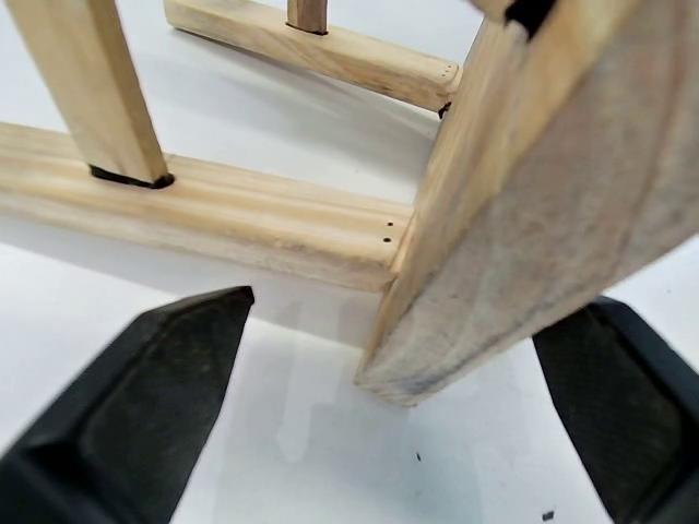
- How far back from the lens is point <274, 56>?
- Approx. 225 mm.
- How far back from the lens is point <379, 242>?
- Approx. 107 mm.
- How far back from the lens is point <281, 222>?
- Approx. 109 mm.
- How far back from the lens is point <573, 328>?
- Approx. 71 mm.
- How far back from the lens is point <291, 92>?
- Approx. 232 mm.
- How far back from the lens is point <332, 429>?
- Approx. 115 mm.
